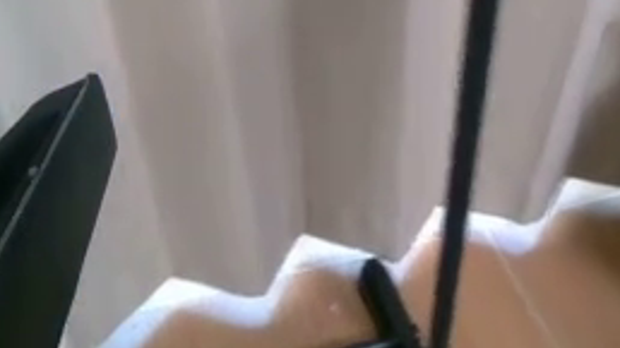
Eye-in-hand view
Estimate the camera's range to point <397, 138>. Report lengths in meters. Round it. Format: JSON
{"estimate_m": 0.87}
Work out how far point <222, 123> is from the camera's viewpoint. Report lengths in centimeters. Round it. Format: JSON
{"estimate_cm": 78}
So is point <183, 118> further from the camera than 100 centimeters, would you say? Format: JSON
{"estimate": false}
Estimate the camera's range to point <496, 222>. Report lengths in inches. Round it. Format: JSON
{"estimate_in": 43}
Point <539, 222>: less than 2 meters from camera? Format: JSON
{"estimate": true}
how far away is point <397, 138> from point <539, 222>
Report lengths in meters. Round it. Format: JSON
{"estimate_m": 0.35}
